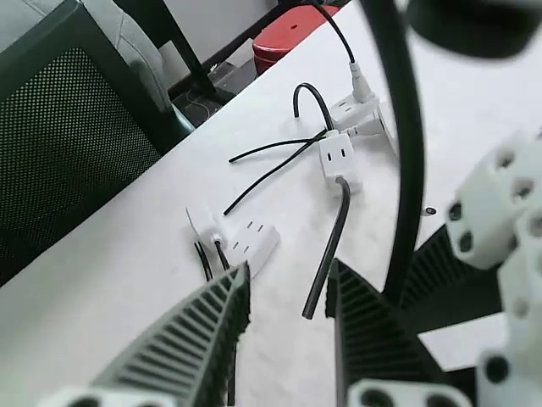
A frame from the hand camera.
1. please estimate depth for the spot at (x=76, y=30)
Options: 65.5 centimeters | 41.3 centimeters | 16.4 centimeters | 26.0 centimeters
41.3 centimeters
2. Need depth of the spot at (x=138, y=159) from the camera.
Options: 31.8 centimeters | 54.2 centimeters | 92.3 centimeters
54.2 centimeters
3. Next: the spot at (x=274, y=271) or the spot at (x=301, y=376), which is closer to the camera?
Options: the spot at (x=301, y=376) | the spot at (x=274, y=271)
the spot at (x=301, y=376)
4. camera to the spot at (x=299, y=114) distance pls
Options: 34.9 centimeters | 54.6 centimeters | 22.3 centimeters | 14.3 centimeters
34.9 centimeters
5. More than 15 centimeters between the camera and the spot at (x=65, y=262)?
Options: No | Yes
Yes
